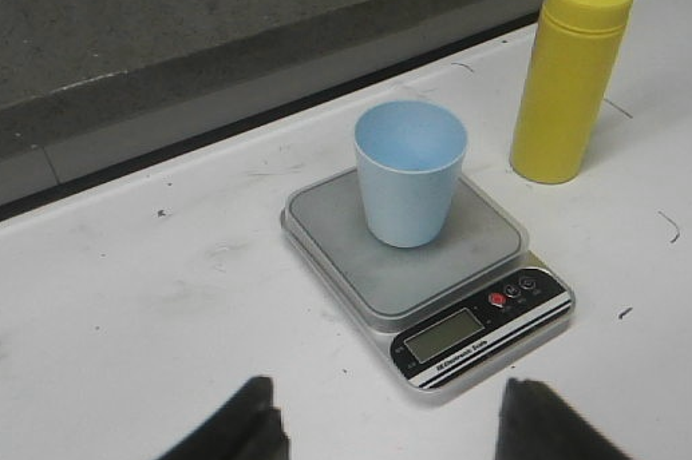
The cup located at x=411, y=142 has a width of 6.6 cm.
